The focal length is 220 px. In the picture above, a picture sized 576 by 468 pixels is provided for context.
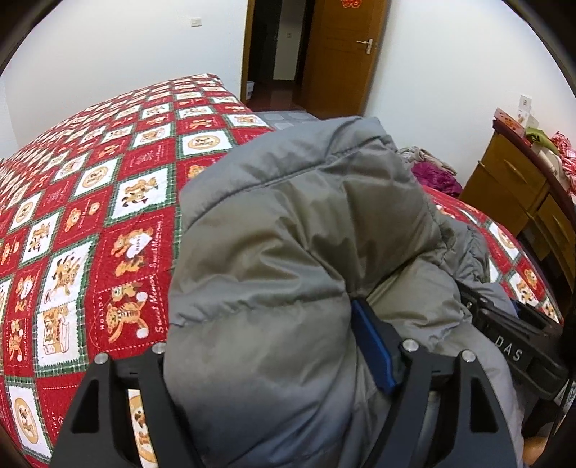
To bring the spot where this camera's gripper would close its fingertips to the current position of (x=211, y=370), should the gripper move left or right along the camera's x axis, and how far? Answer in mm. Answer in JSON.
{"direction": "left", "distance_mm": 22}

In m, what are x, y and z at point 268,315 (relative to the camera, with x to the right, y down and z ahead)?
(-0.005, 0.024, 0.075)

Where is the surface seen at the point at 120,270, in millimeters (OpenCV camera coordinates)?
(-149, 23, 165)

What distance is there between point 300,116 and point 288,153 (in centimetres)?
266.1

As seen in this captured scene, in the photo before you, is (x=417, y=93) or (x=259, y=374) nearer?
(x=259, y=374)

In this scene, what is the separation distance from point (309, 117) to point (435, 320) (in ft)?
8.88

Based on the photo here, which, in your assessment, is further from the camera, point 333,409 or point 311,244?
point 311,244

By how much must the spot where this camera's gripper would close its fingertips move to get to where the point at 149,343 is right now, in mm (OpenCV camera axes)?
(-99, 38, 2)

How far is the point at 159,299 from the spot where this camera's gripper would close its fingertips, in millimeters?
102

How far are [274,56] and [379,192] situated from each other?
13.429 feet

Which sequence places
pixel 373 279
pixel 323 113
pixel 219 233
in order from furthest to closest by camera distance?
pixel 323 113 > pixel 373 279 > pixel 219 233

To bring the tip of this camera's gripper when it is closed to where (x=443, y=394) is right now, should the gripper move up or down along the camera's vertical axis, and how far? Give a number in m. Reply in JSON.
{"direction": "down", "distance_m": 0.027}

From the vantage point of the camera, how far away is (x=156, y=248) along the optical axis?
0.18 m

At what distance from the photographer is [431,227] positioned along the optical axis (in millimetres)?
121

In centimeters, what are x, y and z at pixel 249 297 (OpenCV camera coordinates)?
(-1.2, 1.8, 7.7)

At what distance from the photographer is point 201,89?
0.62 m

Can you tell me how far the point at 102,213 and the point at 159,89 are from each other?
861 millimetres

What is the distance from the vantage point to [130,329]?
0.14 m

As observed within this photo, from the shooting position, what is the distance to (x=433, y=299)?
10.4cm

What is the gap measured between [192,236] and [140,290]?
11.1cm

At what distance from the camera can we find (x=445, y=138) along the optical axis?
1.16 m

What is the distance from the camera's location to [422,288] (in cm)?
11.1

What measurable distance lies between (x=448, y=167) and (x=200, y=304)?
163.2cm

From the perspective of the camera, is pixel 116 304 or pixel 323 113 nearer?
pixel 116 304

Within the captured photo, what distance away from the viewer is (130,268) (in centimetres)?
16.8

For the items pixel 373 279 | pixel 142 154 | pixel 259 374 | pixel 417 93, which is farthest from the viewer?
pixel 417 93

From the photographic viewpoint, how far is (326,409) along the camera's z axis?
65 millimetres
